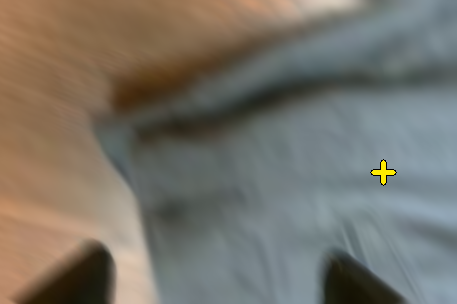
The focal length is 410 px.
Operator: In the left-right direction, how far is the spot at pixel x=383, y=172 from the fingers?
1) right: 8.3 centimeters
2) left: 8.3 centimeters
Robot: 1)
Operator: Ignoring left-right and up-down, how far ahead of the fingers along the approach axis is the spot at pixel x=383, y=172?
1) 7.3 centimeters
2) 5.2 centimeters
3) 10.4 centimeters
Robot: 3)
